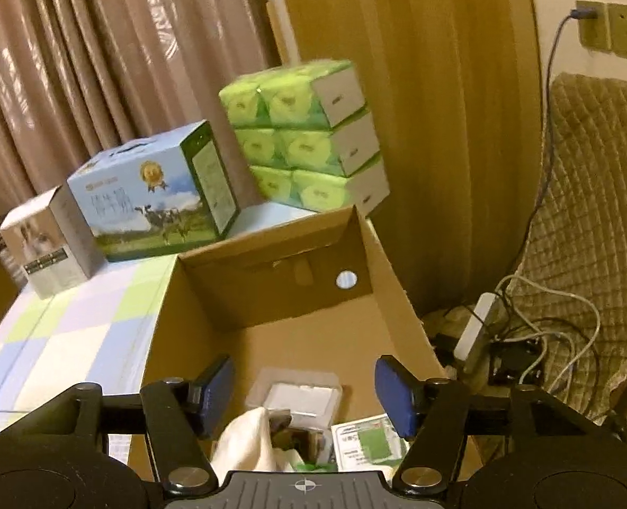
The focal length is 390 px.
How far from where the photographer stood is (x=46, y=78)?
1.221 m

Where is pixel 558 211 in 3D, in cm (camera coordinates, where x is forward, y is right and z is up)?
(66.7, 47.8, 8.7)

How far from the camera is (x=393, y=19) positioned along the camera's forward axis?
61.7 centimetres

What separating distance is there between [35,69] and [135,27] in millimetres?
468

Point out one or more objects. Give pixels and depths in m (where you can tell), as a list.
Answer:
- milk carton box (158, 193): 0.634 m
- power strip (481, 326): 0.708 m
- padded chair (624, 230): 0.488 m
- white cloth (248, 442): 0.258 m
- small white box (46, 246): 0.646 m
- clear plastic case (301, 394)

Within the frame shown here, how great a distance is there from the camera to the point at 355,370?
1.331ft

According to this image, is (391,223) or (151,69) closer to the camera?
(391,223)

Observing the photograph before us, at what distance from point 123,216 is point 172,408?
680mm

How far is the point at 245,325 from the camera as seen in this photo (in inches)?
19.34

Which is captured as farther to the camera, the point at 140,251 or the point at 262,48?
the point at 262,48

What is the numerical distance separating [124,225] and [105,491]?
71.8 cm

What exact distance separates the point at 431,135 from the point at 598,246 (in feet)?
1.258

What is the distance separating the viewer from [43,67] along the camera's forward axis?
3.917 feet

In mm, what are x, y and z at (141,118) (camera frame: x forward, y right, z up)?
(1396, -672, 541)

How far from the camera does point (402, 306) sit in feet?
1.018

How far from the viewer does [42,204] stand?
623 millimetres

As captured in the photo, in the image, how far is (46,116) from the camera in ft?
4.373

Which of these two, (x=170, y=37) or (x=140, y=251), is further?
(x=170, y=37)
